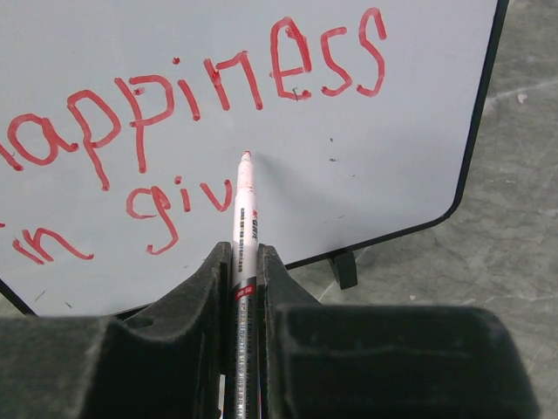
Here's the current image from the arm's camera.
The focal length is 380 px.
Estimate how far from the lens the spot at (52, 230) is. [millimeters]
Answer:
202 mm.
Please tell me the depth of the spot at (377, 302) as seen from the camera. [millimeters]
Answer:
284 mm.
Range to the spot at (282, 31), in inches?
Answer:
6.6 in.
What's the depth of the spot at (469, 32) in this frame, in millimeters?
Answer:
190 mm.
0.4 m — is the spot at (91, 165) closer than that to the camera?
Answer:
Yes.
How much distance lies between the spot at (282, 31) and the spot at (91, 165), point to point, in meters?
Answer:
0.112 m.
